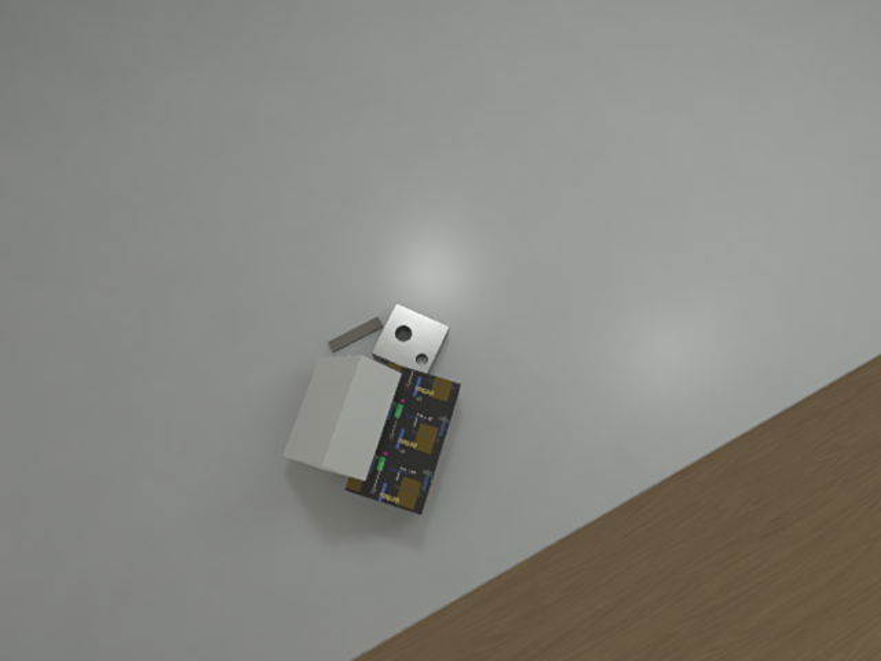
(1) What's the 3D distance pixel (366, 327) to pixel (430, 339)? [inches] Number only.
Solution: 3.0
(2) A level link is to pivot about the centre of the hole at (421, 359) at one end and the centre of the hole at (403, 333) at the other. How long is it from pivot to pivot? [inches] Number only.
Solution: 1.4
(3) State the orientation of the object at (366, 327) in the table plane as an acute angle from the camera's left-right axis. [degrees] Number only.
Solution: 29
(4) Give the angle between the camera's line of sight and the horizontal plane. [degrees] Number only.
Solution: 73
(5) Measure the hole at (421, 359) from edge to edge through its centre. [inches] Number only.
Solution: 0.5
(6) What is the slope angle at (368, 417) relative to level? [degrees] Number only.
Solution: 36
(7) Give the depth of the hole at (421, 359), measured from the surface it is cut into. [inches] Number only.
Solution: 0.5
